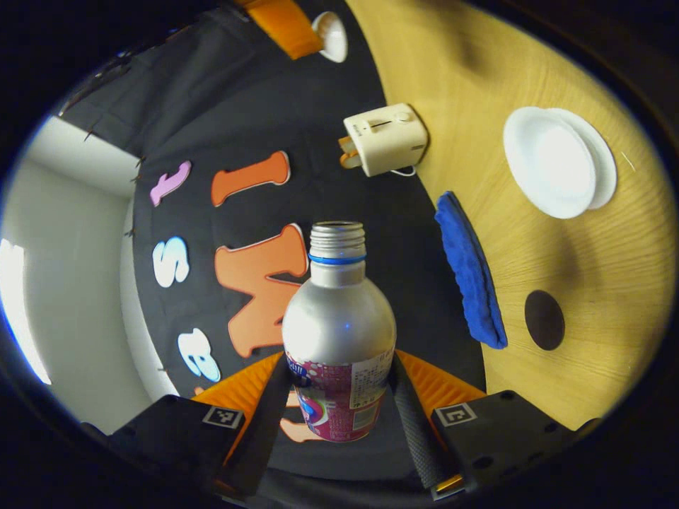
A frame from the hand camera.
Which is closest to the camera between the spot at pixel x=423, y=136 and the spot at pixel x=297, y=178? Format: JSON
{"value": "spot at pixel x=423, y=136"}

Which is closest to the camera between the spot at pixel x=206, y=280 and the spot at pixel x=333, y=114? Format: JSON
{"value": "spot at pixel x=333, y=114"}

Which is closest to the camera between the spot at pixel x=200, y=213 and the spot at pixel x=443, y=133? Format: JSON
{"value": "spot at pixel x=443, y=133"}

